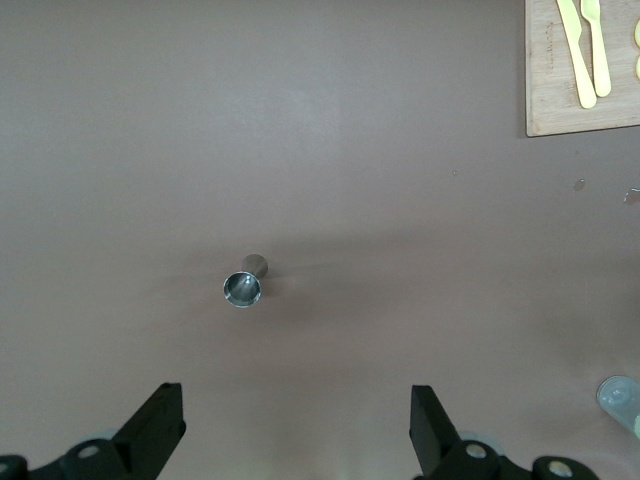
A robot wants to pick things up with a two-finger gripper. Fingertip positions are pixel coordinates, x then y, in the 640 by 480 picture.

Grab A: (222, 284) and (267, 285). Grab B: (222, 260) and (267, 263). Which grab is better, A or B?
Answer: A

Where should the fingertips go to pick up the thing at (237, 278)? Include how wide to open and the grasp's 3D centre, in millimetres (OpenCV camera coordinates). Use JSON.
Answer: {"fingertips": [[221, 274], [267, 295]], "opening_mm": 68, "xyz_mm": [-106, 55, 523]}

